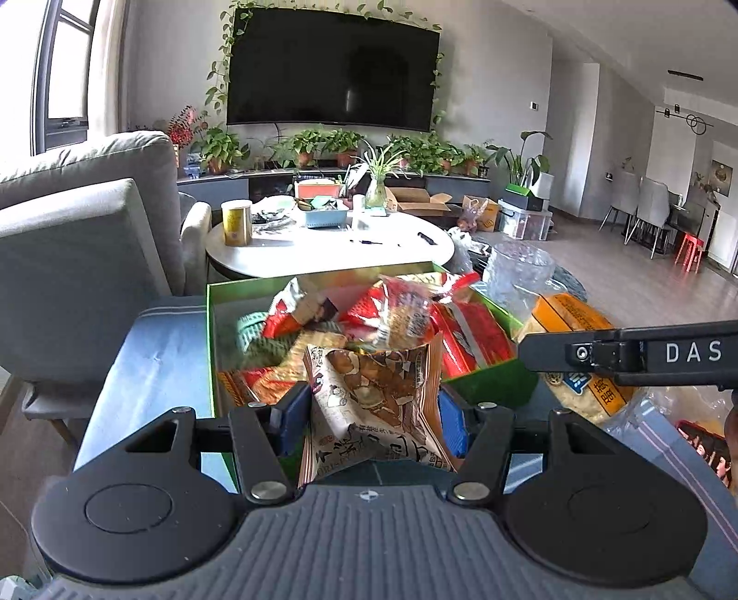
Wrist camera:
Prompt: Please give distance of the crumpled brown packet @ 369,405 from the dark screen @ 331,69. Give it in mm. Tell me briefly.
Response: I'd say 2512 mm.

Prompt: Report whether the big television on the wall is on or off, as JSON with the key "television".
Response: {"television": "off"}

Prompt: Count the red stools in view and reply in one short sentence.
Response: There is one red stool.

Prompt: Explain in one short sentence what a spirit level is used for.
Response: A spirit level is used to check whether a surface is perfectly horizontal or vertical.

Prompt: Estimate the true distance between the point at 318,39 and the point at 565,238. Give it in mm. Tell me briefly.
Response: Roughly 2740 mm.

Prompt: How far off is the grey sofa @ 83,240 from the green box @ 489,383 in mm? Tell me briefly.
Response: approx 489 mm

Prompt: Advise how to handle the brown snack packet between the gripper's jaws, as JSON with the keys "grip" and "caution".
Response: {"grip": "hold it gently by its sides", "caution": "avoid squeezing hard, which could crush the contents or burst the packet"}

